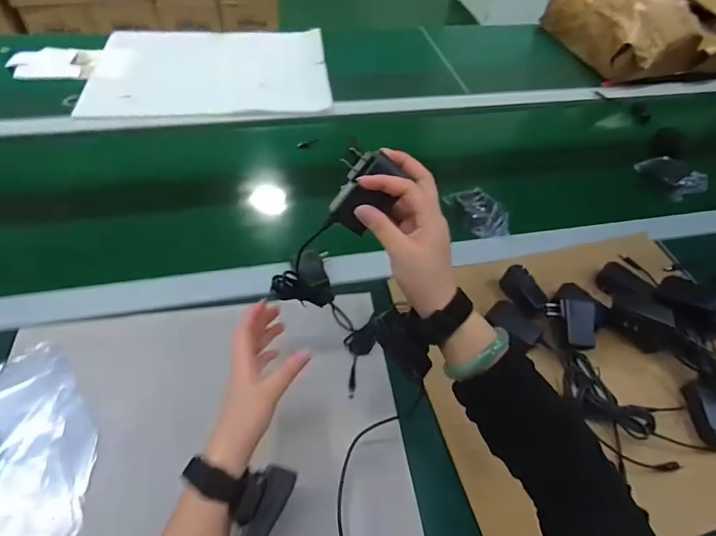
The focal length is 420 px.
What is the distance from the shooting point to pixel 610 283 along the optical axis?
2.128 feet

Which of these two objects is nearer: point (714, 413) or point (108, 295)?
point (714, 413)

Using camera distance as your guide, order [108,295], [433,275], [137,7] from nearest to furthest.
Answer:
[433,275], [108,295], [137,7]

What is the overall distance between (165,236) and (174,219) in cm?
3.7

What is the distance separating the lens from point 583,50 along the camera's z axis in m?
1.149

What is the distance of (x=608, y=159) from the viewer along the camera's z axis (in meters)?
1.331

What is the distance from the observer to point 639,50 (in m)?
1.028

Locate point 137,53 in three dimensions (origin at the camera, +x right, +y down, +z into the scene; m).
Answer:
(-0.532, -0.521, 0.973)

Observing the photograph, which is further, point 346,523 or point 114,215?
point 114,215

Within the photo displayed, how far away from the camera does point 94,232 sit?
28.97 inches

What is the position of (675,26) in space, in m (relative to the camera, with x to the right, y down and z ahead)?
(0.809, -0.619, 1.044)

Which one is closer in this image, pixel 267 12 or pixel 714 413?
pixel 714 413

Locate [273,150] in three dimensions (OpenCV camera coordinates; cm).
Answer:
(-17.5, -24.4, 84.6)

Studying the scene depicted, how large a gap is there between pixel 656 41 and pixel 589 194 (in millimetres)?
564

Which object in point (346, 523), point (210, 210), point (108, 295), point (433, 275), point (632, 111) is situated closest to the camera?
point (433, 275)

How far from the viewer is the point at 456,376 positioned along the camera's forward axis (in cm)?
39.5

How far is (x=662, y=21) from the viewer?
1.051 metres

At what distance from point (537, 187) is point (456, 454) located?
165.2 centimetres

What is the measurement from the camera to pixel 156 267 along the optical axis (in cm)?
79.7

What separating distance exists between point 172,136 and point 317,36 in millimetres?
539

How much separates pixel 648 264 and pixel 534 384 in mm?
430

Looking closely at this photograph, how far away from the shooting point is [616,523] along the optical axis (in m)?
0.329

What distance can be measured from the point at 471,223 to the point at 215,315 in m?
0.445
